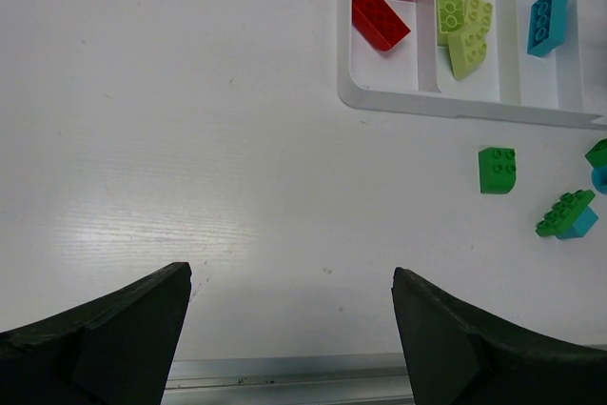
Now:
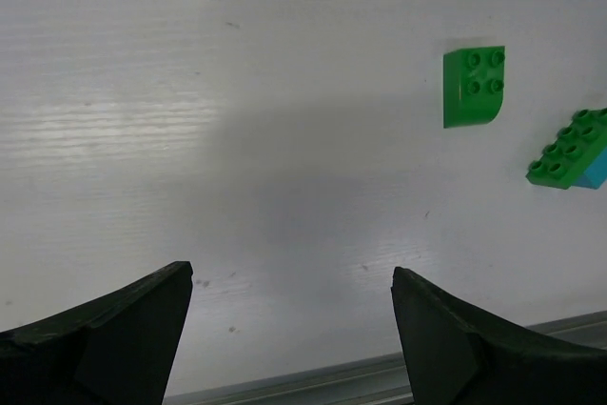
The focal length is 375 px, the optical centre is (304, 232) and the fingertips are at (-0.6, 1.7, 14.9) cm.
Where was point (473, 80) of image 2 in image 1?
[498, 164]
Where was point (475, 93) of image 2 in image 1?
[499, 172]
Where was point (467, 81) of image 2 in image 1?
[494, 164]
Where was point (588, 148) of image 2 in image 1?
[571, 210]
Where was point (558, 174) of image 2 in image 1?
[555, 225]
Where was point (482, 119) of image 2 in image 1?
[504, 189]
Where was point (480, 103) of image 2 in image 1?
[503, 178]
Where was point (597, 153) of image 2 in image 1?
[579, 214]
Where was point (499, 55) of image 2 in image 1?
[511, 152]
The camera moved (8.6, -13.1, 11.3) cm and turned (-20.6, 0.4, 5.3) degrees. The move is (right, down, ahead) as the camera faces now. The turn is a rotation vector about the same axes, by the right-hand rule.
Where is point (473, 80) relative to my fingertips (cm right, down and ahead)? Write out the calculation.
In image 1: (498, 164)
Lens distortion: small
Corrected for the turn = (498, 164) rotated by (20.6, -0.4, -5.3) degrees = (510, -13)
Parallax in y = -13 - 80 = -93 px
Pixels from centre = -13 - 232 = -245 px
Depth = (focal length * move down - pixels from centre * move ahead) / parallax = (375 * (-13.1) - (-245) * 11.3) / (-93) = (-4912.5 - (-2768.5)) / (-93) = -2144 / (-93) = 23.1 cm
Right of the camera: about 10.5 cm
Down from the camera: about -9.4 cm
From the fingertips = (right, down, depth) - fingertips = (10.5, -9.4, 23.1) - (-0.6, 1.7, 14.9) = (11.1, -11.1, 8.2) cm
Between the fingers? no
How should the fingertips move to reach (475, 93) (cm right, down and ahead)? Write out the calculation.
In image 1: (499, 172)
Lens distortion: small
Corrected for the turn = (499, 172) rotated by (20.6, -0.4, -5.3) degrees = (510, -3)
Parallax in y = -3 - 93 = -96 px
Pixels from centre = -3 - 232 = -235 px
Depth = (focal length * move down - pixels from centre * move ahead) / parallax = (375 * (-13.1) - (-235) * 11.3) / (-96) = (-4912.5 - (-2655.5)) / (-96) = -2257 / (-96) = 23.5 cm
Right of the camera = (x - centre x) * depth / focal length = (475 - 304) * 23.5 / 375 = 10.7 cm
Down from the camera = (y - centre y) * depth / focal length = (93 - 232) * 23.5 / 375 = -8.7 cm
From the fingertips = (right, down, depth) - fingertips = (10.7, -8.7, 23.5) - (-0.6, 1.7, 14.9) = (11.3, -10.4, 8.6) cm
Between the fingers? no
